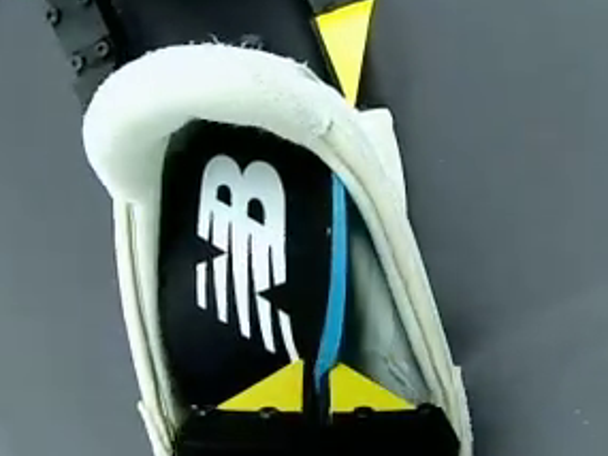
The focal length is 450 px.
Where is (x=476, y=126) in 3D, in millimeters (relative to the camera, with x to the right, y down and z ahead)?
(71, -41, 172)

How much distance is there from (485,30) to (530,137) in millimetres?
49

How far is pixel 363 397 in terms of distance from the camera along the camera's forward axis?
3.83 inches

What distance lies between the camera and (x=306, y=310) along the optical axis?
114mm

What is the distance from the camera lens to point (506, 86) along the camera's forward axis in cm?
16.8

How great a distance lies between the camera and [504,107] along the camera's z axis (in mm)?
169

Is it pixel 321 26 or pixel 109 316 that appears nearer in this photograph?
pixel 321 26

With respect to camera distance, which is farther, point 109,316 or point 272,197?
point 109,316

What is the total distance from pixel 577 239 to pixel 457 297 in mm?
61

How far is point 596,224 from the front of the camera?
0.562ft

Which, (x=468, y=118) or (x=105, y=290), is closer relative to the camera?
(x=468, y=118)

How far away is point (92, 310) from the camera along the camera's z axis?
20.7 cm

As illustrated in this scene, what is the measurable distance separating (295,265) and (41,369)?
0.197m

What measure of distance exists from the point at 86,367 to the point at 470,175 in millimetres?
213

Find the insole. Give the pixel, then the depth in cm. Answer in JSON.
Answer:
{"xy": [242, 248], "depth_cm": 11.4}

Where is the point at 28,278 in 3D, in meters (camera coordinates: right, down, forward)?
(-0.149, 0.029, 0.210)

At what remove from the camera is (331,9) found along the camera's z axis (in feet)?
0.421

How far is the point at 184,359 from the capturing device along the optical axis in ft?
0.391
